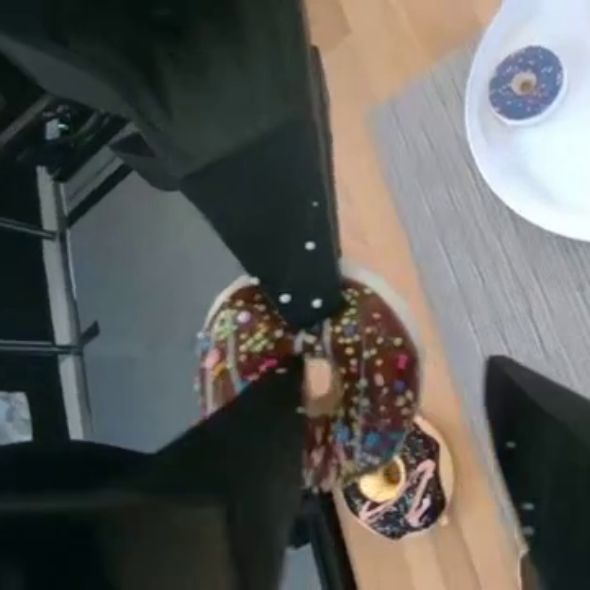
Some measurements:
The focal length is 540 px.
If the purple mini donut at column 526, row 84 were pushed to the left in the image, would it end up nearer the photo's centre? yes
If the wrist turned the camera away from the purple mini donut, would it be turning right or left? left
